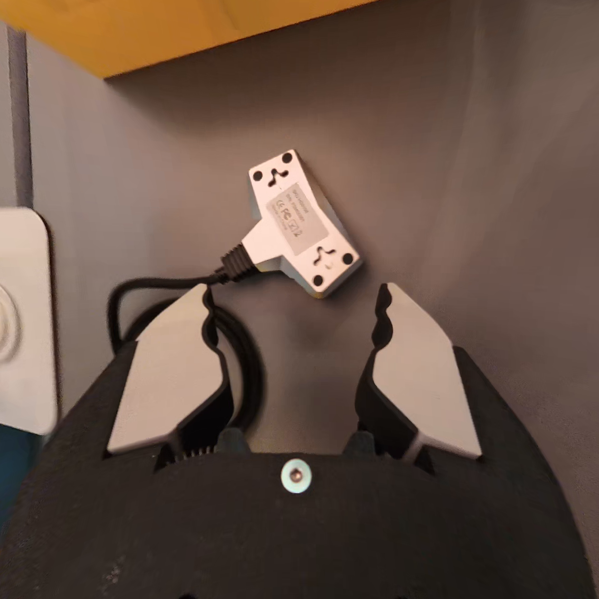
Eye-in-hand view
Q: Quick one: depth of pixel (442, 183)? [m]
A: Pixel (442, 183) lies at roughly 0.155 m from the camera.
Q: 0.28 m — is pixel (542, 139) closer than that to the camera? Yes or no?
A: yes
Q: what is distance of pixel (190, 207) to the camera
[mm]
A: The z-distance from the camera to pixel (190, 207) is 200 mm.
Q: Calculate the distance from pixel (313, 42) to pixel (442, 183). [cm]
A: Going straight from pixel (313, 42) to pixel (442, 183) covers 12.8 cm.
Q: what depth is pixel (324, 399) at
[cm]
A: Looking through the camera, pixel (324, 399) is about 18.5 cm away.
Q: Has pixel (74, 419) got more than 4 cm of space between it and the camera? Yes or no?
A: yes
